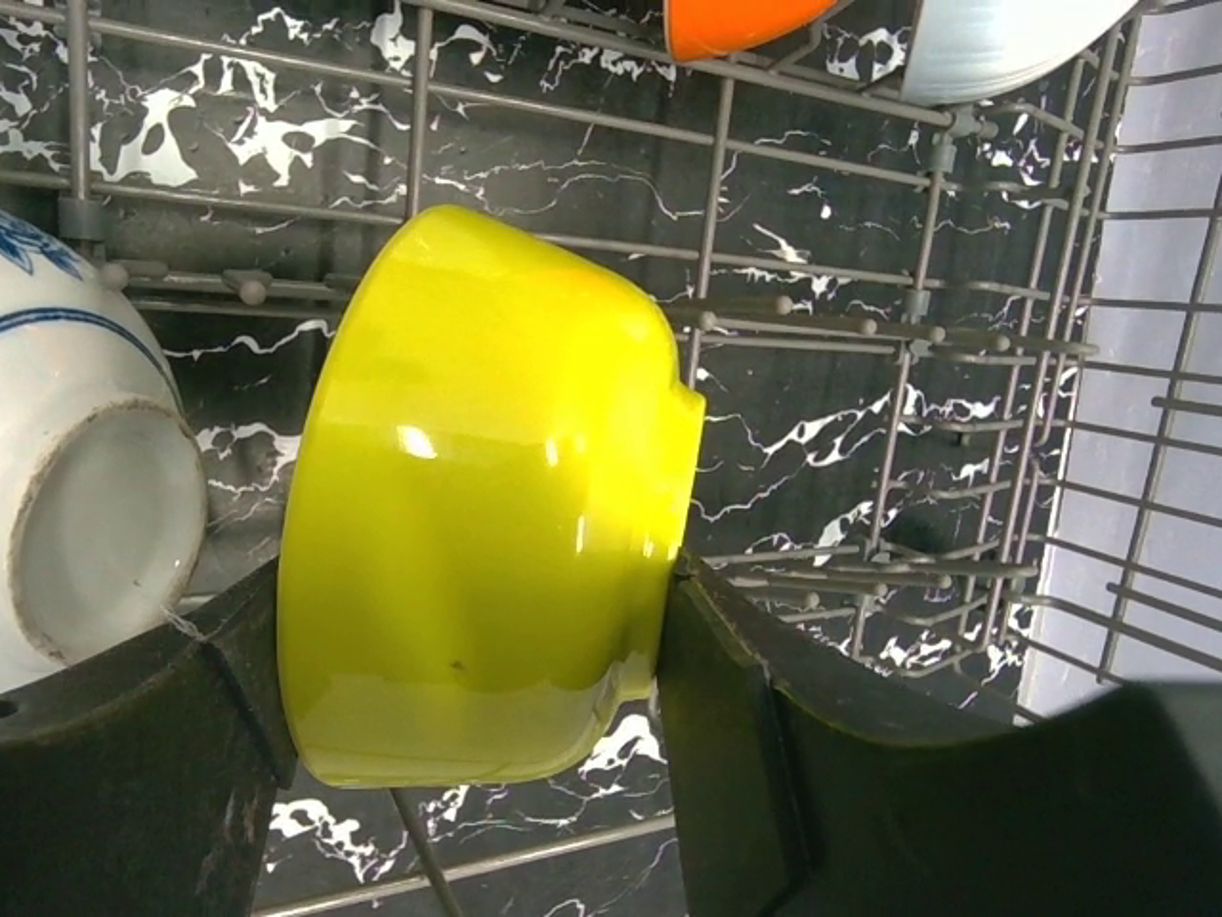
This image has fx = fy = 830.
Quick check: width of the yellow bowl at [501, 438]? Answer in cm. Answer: Close to 5.8 cm.
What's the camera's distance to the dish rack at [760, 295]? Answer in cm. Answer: Maybe 35.2 cm.
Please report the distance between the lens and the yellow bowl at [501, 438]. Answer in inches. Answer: I'd estimate 4.5 in.
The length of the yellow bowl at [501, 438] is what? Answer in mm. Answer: Probably 88 mm.
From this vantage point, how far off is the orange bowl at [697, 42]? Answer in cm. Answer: Looks like 22.4 cm.
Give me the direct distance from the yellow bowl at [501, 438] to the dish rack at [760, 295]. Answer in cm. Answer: Roughly 27.0 cm.
